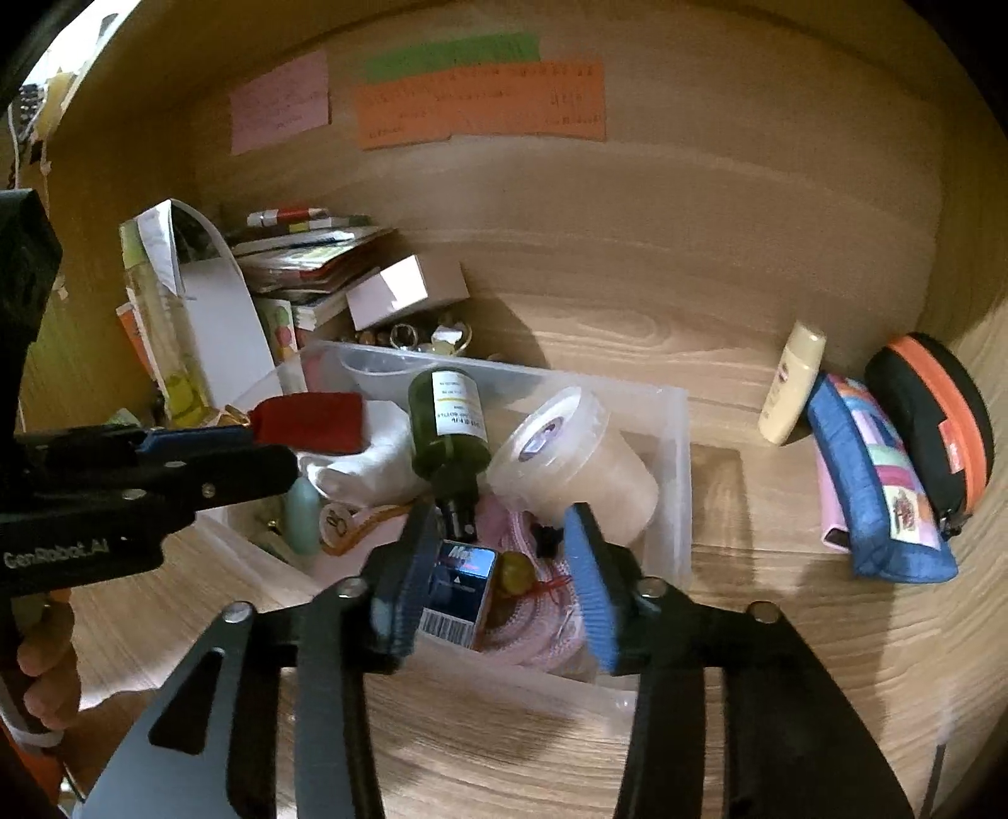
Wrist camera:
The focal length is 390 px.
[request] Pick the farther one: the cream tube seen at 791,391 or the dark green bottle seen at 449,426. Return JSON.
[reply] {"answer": "cream tube"}
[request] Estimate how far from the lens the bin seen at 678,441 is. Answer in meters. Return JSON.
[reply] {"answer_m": 0.164}
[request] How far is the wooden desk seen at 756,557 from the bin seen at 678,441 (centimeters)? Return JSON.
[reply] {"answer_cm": 10.9}
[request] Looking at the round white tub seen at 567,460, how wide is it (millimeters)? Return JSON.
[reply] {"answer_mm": 53}
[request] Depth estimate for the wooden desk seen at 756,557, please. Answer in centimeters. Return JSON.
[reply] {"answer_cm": 19.0}
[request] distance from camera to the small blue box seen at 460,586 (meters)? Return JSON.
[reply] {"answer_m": 0.141}
